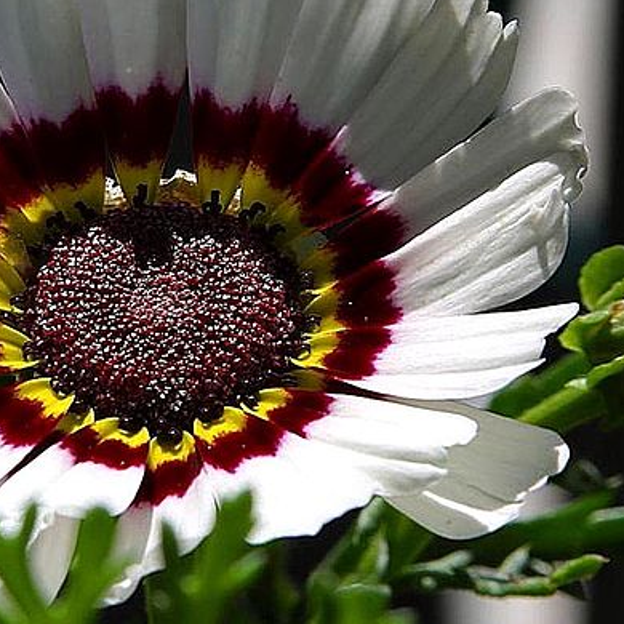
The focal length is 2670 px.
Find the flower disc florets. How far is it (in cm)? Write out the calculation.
Position in the image: (164, 316)
Edge pixels: (16, 319), (301, 309)
Apparent span = sqrt((301 - 16)^2 + (319 - 309)^2) = 285 px
Actual span ≈ 2.0 cm
Distance from the camera = focal length * actual span / apparent span = 2670 * 2.0 / 285 = 18.7 cm
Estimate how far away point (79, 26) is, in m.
0.176
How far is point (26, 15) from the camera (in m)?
0.173
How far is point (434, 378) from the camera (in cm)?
16.1
